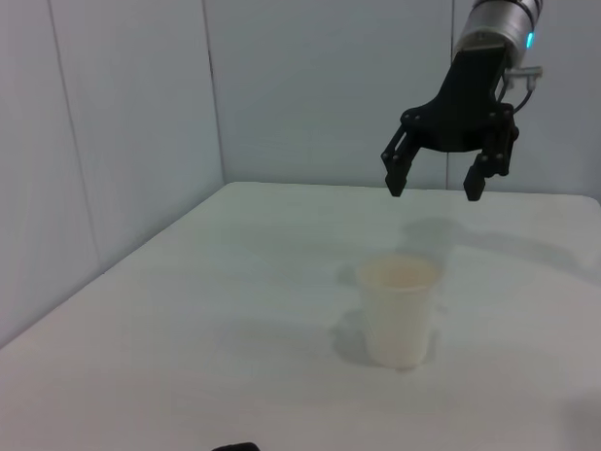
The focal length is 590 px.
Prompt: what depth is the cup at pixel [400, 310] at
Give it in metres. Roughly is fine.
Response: 0.48

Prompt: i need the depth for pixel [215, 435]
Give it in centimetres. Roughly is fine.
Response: 44

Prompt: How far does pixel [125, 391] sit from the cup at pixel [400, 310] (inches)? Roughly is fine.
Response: 9

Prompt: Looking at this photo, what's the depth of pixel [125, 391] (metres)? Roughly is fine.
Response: 0.49

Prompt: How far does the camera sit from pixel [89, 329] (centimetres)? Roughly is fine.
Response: 59

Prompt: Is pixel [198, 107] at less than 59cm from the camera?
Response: Nope

